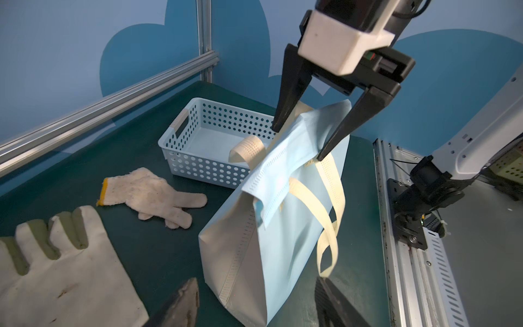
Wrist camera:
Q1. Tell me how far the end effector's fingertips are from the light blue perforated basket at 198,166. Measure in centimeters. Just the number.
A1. 31.5

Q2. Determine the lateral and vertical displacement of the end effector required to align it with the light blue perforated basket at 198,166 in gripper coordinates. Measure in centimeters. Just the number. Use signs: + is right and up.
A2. (-12.3, -6.4)

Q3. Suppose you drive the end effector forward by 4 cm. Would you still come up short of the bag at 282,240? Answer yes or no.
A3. yes

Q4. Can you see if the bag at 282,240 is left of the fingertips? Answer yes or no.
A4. no

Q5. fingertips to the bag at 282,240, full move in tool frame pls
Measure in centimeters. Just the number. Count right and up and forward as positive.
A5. (2.6, -5.6, 8.4)

